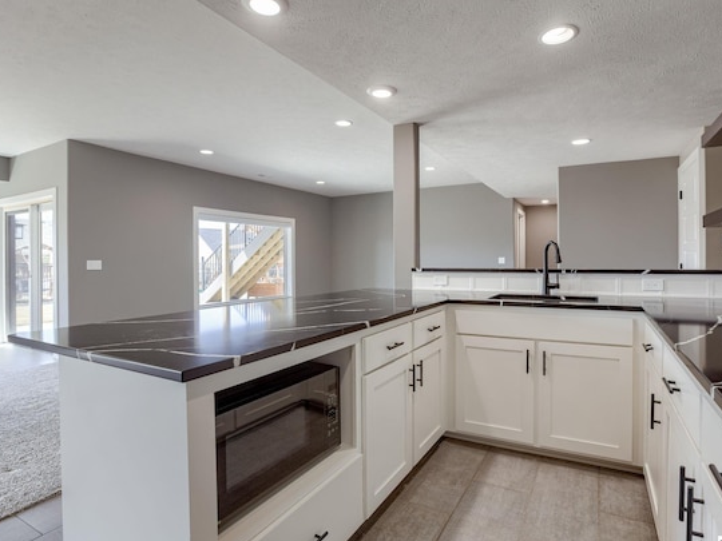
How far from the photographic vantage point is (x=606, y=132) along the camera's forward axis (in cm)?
345

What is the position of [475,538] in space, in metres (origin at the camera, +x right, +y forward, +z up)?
(0.46, 1.63, -1.08)

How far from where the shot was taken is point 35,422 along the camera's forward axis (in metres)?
2.99

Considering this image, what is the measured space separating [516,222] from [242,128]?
16.1 ft

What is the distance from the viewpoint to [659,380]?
4.87ft

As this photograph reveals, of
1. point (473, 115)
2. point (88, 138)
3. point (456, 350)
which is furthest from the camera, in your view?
point (88, 138)

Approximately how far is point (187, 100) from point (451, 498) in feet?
10.7

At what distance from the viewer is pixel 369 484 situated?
166 cm

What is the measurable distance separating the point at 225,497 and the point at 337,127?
3380 millimetres

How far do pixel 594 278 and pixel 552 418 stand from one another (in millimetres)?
1059

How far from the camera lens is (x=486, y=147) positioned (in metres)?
3.98

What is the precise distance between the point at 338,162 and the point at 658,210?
147 inches

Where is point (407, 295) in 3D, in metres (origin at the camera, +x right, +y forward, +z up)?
(0.30, 2.68, -0.17)

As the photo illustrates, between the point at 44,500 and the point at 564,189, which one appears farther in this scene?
the point at 564,189

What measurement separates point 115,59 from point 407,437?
279 cm

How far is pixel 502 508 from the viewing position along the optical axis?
5.98ft

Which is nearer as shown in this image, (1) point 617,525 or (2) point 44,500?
(1) point 617,525

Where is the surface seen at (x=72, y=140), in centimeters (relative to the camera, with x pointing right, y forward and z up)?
(-296, 449, 133)

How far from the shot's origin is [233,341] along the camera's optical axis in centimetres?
124

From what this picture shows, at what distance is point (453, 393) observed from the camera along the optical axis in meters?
2.44

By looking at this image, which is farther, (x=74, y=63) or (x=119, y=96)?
(x=119, y=96)

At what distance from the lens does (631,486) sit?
1.94m

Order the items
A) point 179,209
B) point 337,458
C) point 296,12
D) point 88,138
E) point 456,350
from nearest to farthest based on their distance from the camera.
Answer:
point 337,458
point 296,12
point 456,350
point 88,138
point 179,209
